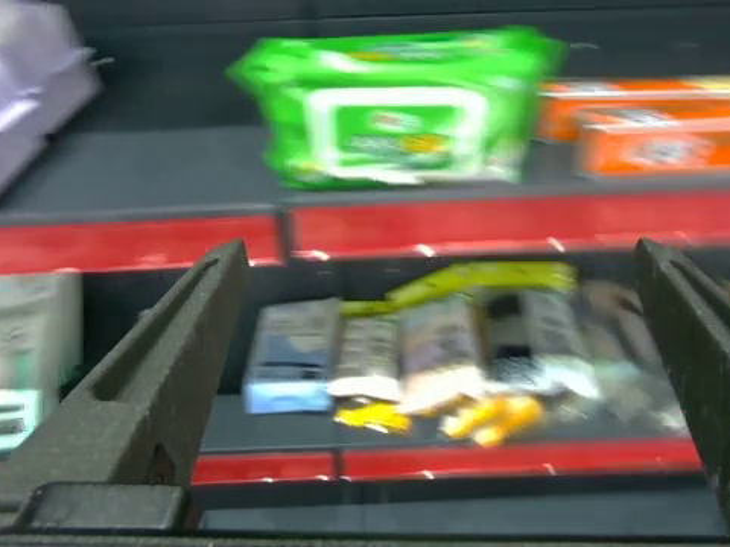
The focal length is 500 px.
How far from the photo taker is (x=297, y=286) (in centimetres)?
83.2

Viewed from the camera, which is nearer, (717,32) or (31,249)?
(31,249)

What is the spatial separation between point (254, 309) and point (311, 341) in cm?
12.1

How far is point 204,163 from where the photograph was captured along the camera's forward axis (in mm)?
456

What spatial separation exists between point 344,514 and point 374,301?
1.476 feet

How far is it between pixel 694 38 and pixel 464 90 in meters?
0.432

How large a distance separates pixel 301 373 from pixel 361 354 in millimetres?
89

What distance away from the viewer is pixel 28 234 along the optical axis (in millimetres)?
411

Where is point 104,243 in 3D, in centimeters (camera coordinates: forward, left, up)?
(41.1, 20.5, 2.3)

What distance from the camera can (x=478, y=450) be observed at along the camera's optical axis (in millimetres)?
665

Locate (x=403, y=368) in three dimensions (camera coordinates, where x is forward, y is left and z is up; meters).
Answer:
(0.734, -0.058, -0.140)

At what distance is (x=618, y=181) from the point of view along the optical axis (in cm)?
38.0

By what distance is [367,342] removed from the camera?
760 millimetres

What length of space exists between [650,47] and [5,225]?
0.674m

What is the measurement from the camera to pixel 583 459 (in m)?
0.656

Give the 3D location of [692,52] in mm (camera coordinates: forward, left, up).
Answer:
(549, -375, 253)

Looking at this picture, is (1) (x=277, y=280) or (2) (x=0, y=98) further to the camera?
(1) (x=277, y=280)

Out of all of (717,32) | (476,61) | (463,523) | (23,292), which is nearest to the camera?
(476,61)

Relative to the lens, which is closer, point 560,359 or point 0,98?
point 0,98

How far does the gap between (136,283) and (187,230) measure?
1.689 feet

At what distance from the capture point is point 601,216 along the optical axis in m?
0.378

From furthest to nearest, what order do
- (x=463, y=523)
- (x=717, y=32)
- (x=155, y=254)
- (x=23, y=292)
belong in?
(x=463, y=523) > (x=23, y=292) > (x=717, y=32) > (x=155, y=254)

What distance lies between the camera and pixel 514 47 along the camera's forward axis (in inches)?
12.92
